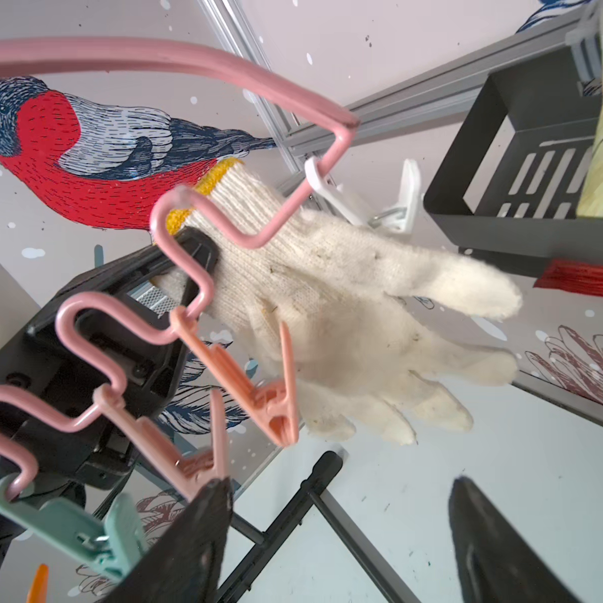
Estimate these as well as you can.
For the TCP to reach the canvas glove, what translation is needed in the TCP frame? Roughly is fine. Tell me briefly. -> Looks like 0 cm to the left, 2 cm up and 9 cm forward.
